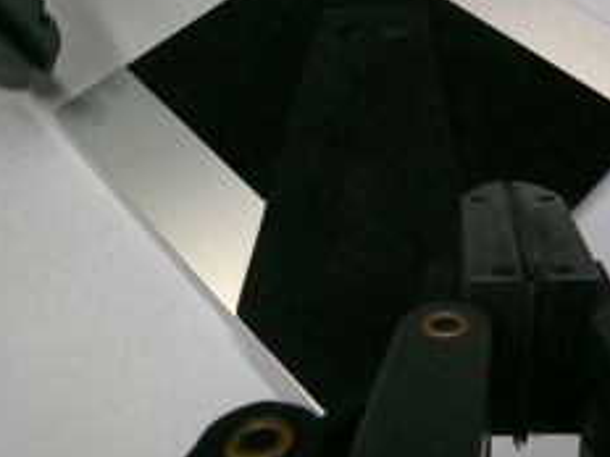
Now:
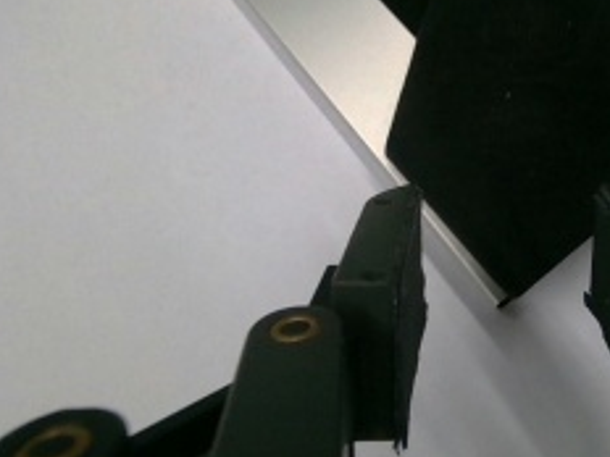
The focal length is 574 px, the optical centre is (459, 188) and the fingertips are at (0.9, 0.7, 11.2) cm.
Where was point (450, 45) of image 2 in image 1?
[294, 209]
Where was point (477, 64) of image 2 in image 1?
[316, 221]
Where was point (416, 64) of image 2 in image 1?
[265, 229]
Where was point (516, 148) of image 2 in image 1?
[355, 292]
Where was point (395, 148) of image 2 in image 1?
[247, 308]
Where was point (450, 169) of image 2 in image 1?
[294, 323]
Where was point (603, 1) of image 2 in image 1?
[424, 154]
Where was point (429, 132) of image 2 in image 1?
[276, 291]
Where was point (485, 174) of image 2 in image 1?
[328, 320]
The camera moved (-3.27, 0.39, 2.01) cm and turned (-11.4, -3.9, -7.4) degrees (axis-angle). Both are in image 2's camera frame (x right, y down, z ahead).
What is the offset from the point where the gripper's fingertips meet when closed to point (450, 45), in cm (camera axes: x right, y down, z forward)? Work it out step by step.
Match in image 1: (294, 209)
Lens distortion: small
Without the rotation = (294, 209) rotated by (11.4, 3.9, 7.4) degrees = (339, 76)
Shift in x = 339 - 450 = -111 px
Pixels from centre = 339 - 459 = -120 px
Depth = (focal length * move right - pixels from centre * move ahead) / shift = (574 * (-3.27) - (-120) * 2.01) / (-111) = (-1876.98 - (-241.2)) / (-111) = -1635.78 / (-111) = 14.7 cm
Right of the camera = (x - centre x) * depth / focal length = (450 - 459) * 14.7 / 574 = -0.2 cm
Down from the camera = (y - centre y) * depth / focal length = (45 - 188) * 14.7 / 574 = -3.7 cm
From the fingertips = (right, down, depth) - fingertips = (-0.2, -3.7, 14.7) - (0.9, 0.7, 11.2) = (-1.1, -4.4, 3.5) cm
Between the fingers? no
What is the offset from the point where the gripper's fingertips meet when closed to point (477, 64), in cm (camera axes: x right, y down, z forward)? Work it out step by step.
Match in image 1: (316, 221)
Lens distortion: small
Without the rotation = (316, 221) rotated by (11.4, 3.9, 7.4) degrees = (360, 91)
Shift in x = 360 - 477 = -117 px
Pixels from centre = 360 - 459 = -99 px
Depth = (focal length * move right - pixels from centre * move ahead) / shift = (574 * (-3.27) - (-99) * 2.01) / (-117) = (-1876.98 - (-198.99)) / (-117) = -1677.99 / (-117) = 14.3 cm
Right of the camera = (x - centre x) * depth / focal length = (477 - 459) * 14.3 / 574 = 0.4 cm
Down from the camera = (y - centre y) * depth / focal length = (64 - 188) * 14.3 / 574 = -3.1 cm
From the fingertips = (right, down, depth) - fingertips = (0.4, -3.1, 14.3) - (0.9, 0.7, 11.2) = (-0.5, -3.8, 3.1) cm
Between the fingers? no
